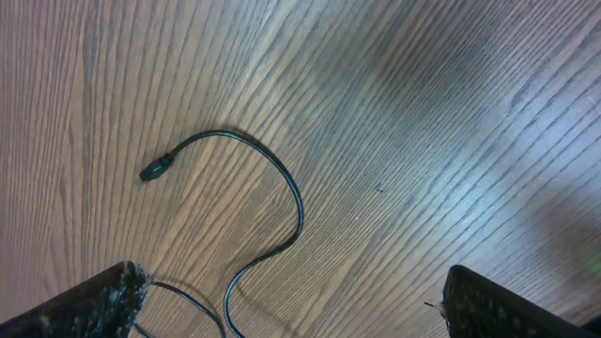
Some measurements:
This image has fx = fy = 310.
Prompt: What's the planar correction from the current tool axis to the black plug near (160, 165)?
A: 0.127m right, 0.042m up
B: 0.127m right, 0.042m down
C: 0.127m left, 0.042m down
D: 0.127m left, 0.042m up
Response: C

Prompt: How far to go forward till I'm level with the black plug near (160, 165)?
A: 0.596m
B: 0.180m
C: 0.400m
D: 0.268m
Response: B

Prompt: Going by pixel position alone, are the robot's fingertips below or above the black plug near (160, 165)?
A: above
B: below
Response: B

